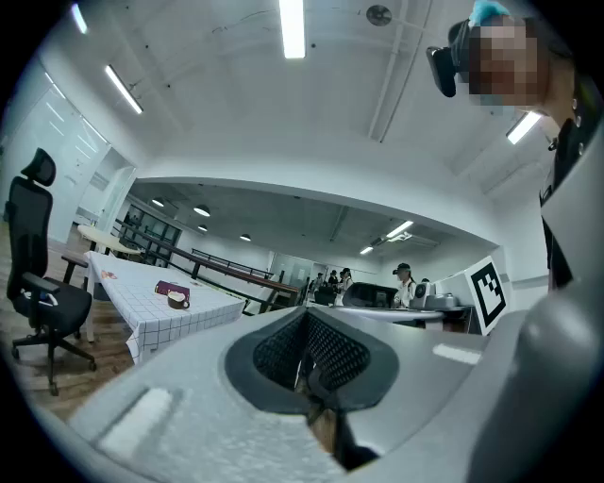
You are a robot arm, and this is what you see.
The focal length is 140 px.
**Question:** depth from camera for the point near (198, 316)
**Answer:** It's about 0.63 m away.

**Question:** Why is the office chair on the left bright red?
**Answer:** The office chair on the left is actually black, not red.

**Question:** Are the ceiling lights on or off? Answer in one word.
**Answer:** On

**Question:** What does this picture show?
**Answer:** A fisheye view of a bright indoor room with a gripper in the foreground, a table with a checked cloth, a black office chair, and several people.

